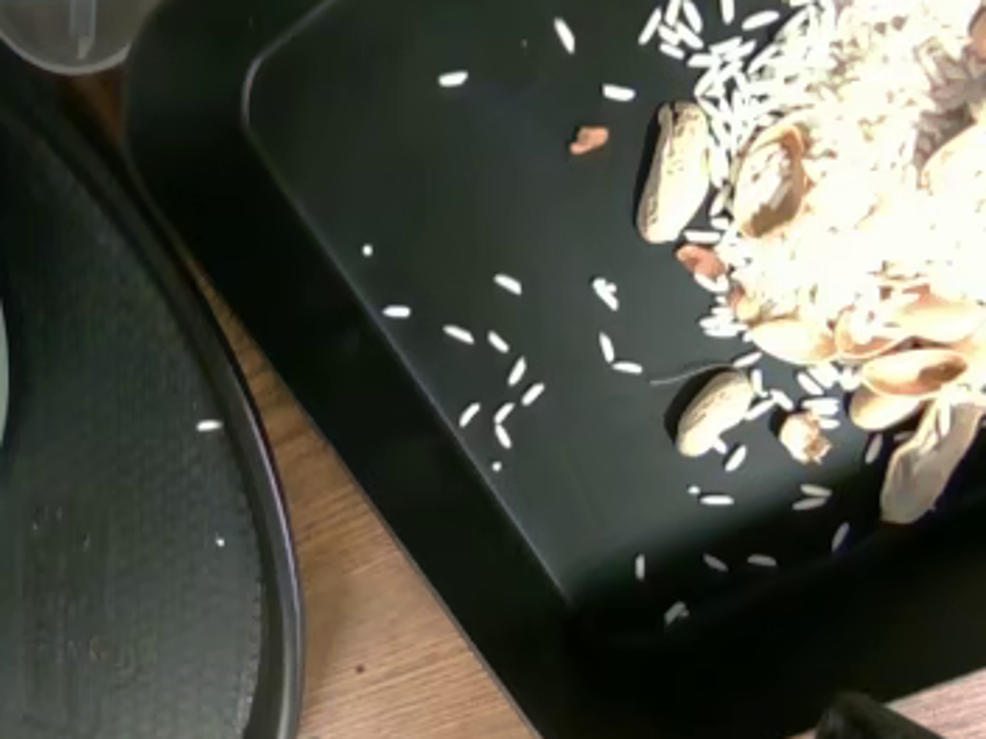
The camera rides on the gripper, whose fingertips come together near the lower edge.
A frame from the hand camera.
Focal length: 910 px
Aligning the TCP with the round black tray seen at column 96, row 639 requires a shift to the left.
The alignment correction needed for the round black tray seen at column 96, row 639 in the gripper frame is 8.1 cm to the left and 10.1 cm down.
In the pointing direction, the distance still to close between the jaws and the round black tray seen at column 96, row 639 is 13.9 cm.
